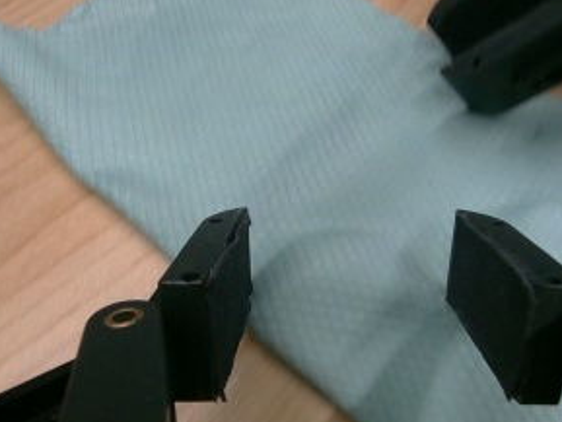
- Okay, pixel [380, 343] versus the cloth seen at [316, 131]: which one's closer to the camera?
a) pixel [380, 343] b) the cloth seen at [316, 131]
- a)
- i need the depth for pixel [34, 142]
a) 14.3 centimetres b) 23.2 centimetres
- a)
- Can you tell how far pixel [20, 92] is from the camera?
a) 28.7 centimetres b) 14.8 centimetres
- b)
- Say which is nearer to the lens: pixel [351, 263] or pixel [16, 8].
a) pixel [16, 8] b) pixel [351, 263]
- b)
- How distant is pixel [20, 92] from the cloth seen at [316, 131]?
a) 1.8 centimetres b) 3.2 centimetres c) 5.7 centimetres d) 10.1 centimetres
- d)
